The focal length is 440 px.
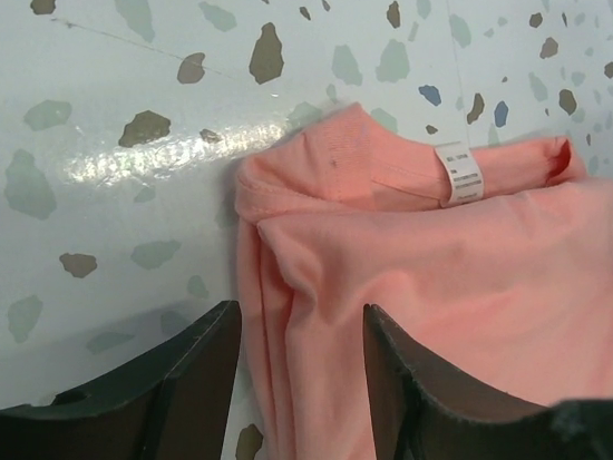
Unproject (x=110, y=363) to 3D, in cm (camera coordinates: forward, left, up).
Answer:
(15.5, 6.9, -4.8)

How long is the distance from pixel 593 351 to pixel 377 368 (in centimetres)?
21.3

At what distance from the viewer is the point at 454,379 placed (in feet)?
0.27

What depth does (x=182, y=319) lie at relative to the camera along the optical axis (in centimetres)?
16.7

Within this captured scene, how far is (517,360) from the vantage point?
0.22 meters

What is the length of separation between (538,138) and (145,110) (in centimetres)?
22.5

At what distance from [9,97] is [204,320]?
9.4cm

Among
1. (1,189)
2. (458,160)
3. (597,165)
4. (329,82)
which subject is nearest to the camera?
(1,189)

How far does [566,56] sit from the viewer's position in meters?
0.28

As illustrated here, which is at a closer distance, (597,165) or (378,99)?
(378,99)

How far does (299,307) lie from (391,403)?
3.11 inches

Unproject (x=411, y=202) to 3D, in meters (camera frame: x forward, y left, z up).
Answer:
(0.211, -0.051, 0.014)

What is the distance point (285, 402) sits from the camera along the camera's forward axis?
0.554ft

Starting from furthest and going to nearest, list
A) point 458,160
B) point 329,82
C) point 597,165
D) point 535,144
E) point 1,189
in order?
1. point 597,165
2. point 535,144
3. point 458,160
4. point 329,82
5. point 1,189

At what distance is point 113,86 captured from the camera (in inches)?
6.02

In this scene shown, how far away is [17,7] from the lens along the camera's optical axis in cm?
13.9

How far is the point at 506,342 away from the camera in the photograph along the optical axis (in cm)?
21.5

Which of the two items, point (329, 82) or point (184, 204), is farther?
point (329, 82)

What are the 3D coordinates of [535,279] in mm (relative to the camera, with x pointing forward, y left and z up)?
(217, -118, -25)

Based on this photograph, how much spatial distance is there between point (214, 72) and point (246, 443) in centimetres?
15.1

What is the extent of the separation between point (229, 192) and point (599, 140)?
28.0cm

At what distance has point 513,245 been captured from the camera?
19.8 cm

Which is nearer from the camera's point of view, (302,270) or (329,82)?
(302,270)
